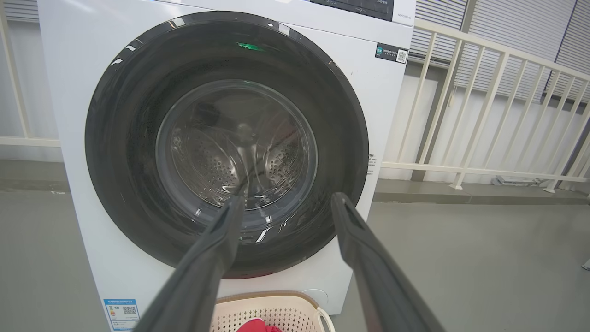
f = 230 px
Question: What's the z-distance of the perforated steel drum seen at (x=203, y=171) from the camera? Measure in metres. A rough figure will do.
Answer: The depth is 0.47 metres.

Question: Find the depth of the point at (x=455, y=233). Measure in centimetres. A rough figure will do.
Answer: It's about 123 centimetres away.

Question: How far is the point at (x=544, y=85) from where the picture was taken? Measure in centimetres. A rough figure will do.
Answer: 161 centimetres, roughly.

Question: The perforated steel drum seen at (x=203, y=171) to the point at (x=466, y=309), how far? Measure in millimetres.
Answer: It's about 948 millimetres.

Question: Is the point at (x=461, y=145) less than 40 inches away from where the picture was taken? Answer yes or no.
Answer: no

